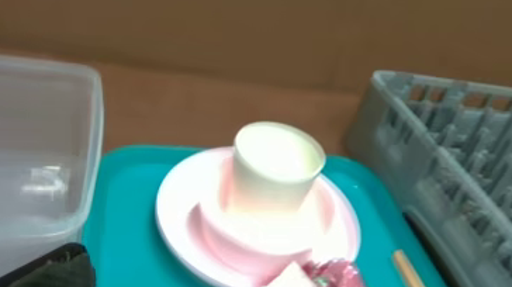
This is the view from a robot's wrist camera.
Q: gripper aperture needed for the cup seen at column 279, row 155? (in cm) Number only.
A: 6.7
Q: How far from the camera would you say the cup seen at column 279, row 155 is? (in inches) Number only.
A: 15.0
